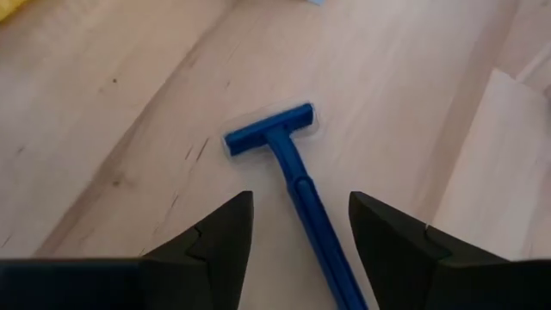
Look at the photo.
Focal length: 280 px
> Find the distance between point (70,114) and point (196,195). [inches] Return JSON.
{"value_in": 2.5}
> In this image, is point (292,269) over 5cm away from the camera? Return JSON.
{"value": true}
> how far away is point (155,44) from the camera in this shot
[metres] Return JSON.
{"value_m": 0.130}
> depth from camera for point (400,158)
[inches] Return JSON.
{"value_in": 5.4}
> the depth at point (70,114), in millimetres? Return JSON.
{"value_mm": 118}
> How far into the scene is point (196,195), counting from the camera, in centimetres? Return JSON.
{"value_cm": 12.0}
